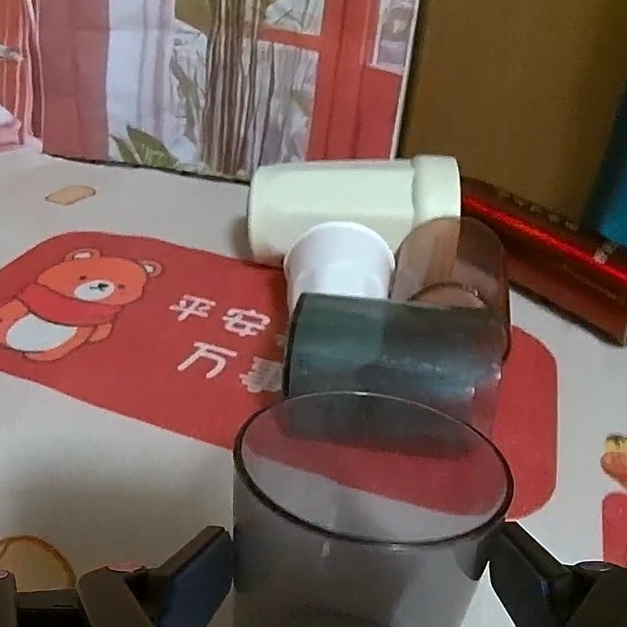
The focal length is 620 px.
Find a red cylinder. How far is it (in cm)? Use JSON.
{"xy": [564, 258], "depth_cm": 38.5}
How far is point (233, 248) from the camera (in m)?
0.429
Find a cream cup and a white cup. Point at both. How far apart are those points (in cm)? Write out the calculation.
Cream cup: at (350, 205), depth ~ 36.4 cm
White cup: at (341, 258), depth ~ 31.5 cm
Offset in the image plane ~ 4.5 cm
Depth offset = 36.4 - 31.5 = 4.9 cm
Total distance = sqrt(offset in the image plane**2 + depth offset**2) = sqrt(4.5**2 + 4.9**2) = 6.7 cm
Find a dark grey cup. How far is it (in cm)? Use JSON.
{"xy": [391, 353], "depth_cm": 25.3}
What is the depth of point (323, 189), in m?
0.366
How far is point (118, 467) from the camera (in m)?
0.250
